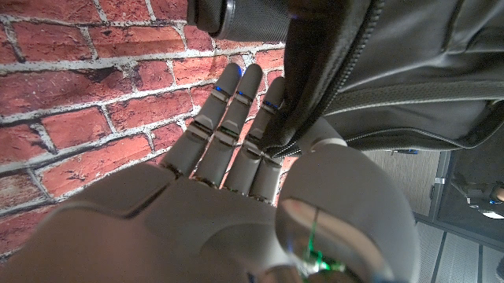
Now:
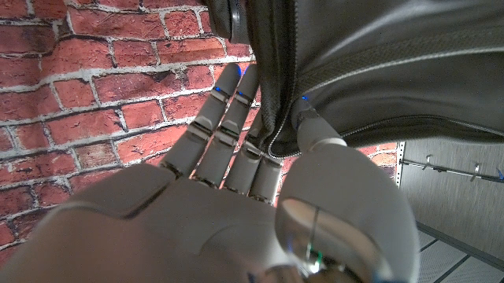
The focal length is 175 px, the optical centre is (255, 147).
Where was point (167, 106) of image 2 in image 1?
[114, 113]
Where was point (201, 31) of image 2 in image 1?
[153, 18]
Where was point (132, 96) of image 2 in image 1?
[59, 103]
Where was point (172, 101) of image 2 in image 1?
[121, 106]
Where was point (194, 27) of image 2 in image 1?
[142, 12]
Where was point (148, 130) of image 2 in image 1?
[90, 147]
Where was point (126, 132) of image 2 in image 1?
[54, 154]
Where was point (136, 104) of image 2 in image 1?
[67, 115]
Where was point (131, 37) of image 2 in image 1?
[44, 18]
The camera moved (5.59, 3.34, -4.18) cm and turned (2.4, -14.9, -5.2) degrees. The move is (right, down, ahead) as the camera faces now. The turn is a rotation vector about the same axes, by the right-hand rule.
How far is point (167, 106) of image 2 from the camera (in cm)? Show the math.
Match in image 1: (114, 113)
Lens distortion: small
Corrected for the turn = (114, 113) rotated by (-2.4, 14.9, 5.2) degrees = (181, 116)
Shift in x = 181 - 167 = 14 px
Pixels from centre = 181 - 255 = -74 px
Depth = (focal length × move right - pixels from centre × move ahead) / shift = (175 × 5.59 - (-74) × (-4.18)) / 14 = (978.25 - 309.32) / 14 = 668.93 / 14 = 47.8 cm
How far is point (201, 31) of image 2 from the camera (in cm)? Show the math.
Match in image 1: (153, 18)
Lens distortion: small, but non-square pixels can throw off triangulation
Depth by eye ≈ 50.0 cm
